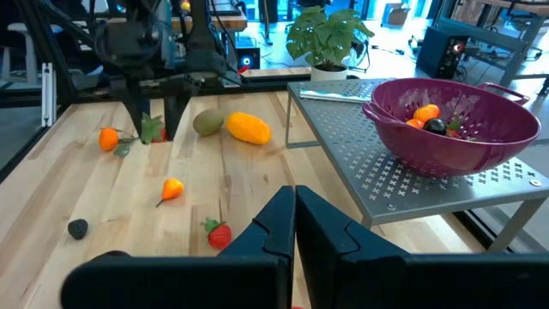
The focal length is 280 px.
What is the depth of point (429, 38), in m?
3.166
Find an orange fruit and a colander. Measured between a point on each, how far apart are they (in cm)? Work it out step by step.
Orange fruit: at (107, 134), depth ≈ 54.0 cm
Colander: at (496, 121), depth ≈ 29.6 cm
Offset in the image plane ≈ 56.0 cm
Depth offset = 54.0 - 29.6 = 24.4 cm
Straight-line distance = √(offset in the image plane² + depth offset²) = √(56.0² + 24.4²) = 61.1 cm
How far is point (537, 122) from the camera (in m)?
0.254
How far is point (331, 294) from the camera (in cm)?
6.4
